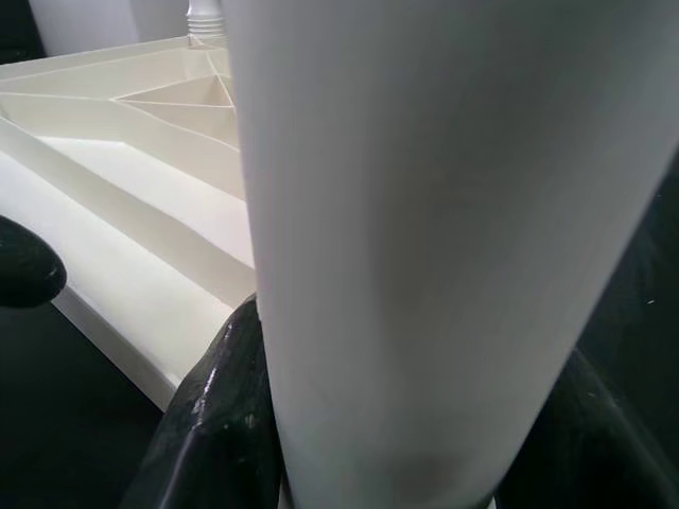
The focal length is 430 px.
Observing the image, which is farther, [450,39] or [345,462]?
[345,462]

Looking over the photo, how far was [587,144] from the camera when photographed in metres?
0.043

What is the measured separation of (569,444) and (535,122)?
4.3 cm

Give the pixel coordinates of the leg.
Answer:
(446,243)

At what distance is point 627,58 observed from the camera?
0.127ft

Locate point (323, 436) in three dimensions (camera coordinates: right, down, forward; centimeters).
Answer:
(-0.2, 2.5, 5.8)

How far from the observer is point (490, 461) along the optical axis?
58 millimetres

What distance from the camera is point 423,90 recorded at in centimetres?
4.0

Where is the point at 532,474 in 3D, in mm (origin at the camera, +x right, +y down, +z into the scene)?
(27, 31, 59)

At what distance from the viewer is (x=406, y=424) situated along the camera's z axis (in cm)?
5.3

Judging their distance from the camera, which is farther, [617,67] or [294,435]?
[294,435]

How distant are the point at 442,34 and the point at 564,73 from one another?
1.2cm

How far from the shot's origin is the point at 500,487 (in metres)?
0.062

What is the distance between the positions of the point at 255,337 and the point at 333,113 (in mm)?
37

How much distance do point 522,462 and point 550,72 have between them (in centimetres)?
5.1

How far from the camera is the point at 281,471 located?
0.065 meters

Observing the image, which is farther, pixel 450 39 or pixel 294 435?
pixel 294 435

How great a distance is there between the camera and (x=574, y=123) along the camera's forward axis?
0.042 meters
